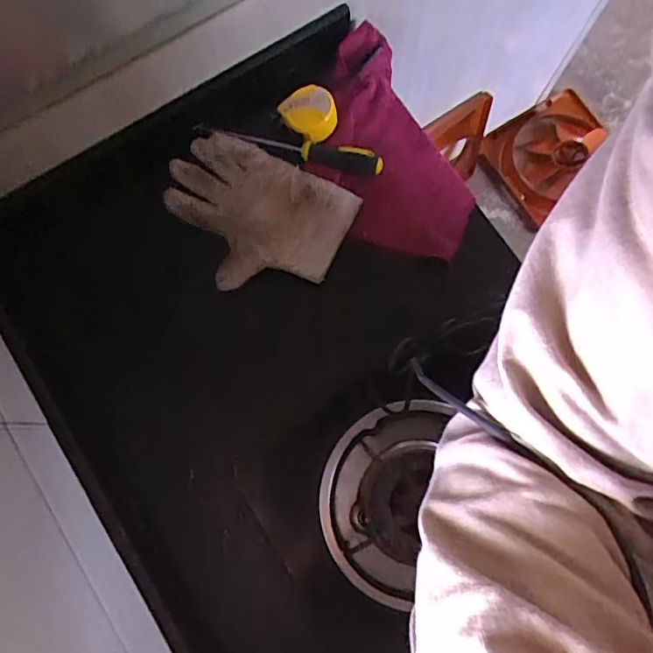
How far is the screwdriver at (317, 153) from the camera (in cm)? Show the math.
Opposite edges: (195, 131), (383, 163)
Actual size across the line of sight ~ 25.0 cm
Apparent size = sqrt((383 - 195)**2 + (163 - 131)**2) = 191 px
Focal length ~ 540 px
Depth = focal length * actual size / apparent size = 540 * 25.0 / 191 = 70.7 cm
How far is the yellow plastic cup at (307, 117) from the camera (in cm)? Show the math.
Opposite edges: (293, 92), (329, 137)
Actual size across the line of sight ~ 7.6 cm
Apparent size = sqrt((329 - 293)**2 + (137 - 92)**2) = 58 px
Depth = focal length * actual size / apparent size = 540 * 7.6 / 58 = 70.8 cm
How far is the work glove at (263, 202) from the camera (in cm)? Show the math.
Opposite edges: (169, 167), (339, 248)
Actual size across the line of sight ~ 24.0 cm
Apparent size = sqrt((339 - 169)**2 + (248 - 167)**2) = 188 px
Depth = focal length * actual size / apparent size = 540 * 24.0 / 188 = 68.9 cm
